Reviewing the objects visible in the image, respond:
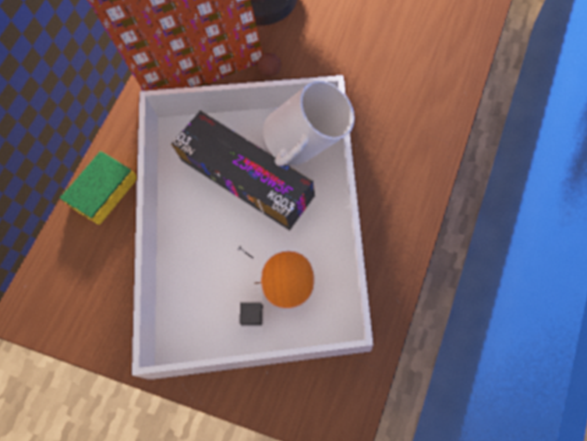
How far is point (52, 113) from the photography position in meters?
1.545

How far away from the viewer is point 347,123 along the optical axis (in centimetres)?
89.8

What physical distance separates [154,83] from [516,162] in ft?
2.346

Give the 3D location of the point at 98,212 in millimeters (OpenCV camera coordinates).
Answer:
(-274, -14, 976)

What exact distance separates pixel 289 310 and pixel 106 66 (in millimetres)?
1015

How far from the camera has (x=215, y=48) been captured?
97.9 centimetres

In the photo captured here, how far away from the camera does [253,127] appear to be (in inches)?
40.42

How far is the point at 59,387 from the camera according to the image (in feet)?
5.544

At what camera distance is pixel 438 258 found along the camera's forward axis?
1698 millimetres

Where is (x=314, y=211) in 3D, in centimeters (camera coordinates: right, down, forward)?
(3.3, -1.4, 97.7)

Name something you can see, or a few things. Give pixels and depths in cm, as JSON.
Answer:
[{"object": "box", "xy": [177, 9], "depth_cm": 86.7}, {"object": "sponge", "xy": [99, 187], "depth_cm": 97.9}, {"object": "mug", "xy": [297, 130], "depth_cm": 87.0}, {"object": "block", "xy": [251, 314], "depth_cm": 91.1}]

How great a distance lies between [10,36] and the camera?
4.335 feet

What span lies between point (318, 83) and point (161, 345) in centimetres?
42.0

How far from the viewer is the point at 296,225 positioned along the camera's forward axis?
0.973 metres
